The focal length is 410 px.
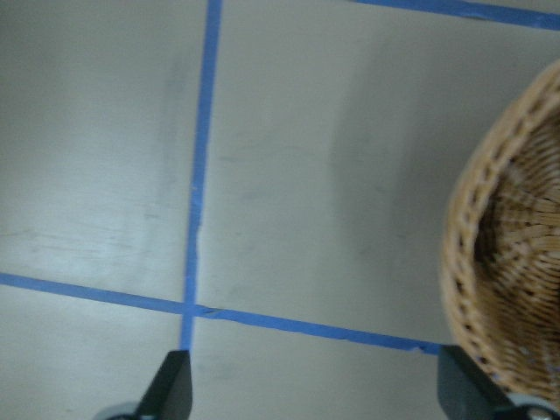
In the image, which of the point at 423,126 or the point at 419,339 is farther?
the point at 419,339

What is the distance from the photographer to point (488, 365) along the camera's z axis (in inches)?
9.23

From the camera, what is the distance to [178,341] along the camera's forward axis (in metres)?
0.32

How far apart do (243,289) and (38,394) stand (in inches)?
7.89

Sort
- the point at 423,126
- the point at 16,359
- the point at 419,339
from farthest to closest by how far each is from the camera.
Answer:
the point at 16,359
the point at 419,339
the point at 423,126

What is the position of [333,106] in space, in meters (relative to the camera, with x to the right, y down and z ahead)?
(0.035, -0.070, 0.275)

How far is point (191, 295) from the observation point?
0.31 m

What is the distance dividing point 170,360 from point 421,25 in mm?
246

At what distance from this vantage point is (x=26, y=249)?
12.24 inches

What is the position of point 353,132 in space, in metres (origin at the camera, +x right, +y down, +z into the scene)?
(0.048, -0.053, 0.277)

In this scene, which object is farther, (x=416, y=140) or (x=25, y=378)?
(x=25, y=378)

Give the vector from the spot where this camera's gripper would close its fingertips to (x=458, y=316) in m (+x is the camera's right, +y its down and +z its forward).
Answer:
(0.087, 0.002, 0.068)

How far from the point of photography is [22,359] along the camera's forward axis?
1.085ft

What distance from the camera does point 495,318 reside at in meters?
0.27

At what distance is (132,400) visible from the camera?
331mm

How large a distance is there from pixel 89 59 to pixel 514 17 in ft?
0.93

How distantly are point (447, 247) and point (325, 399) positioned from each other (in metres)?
0.17

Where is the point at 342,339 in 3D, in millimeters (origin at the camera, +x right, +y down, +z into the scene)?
(46, 98, 308)

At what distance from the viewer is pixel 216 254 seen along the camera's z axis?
0.30 m

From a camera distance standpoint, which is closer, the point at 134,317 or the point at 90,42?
the point at 90,42

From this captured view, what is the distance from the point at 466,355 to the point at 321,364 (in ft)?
0.64

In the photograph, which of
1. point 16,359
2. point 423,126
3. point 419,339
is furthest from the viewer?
point 16,359

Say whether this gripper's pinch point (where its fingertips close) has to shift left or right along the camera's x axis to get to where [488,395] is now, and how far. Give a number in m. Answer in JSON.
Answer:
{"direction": "right", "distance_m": 0.045}

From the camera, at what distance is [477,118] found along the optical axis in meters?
0.27

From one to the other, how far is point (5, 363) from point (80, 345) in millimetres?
70

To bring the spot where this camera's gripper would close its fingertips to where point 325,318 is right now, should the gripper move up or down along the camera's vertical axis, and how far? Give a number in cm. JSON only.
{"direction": "down", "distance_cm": 2.3}

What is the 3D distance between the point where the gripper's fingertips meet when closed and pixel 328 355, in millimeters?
163
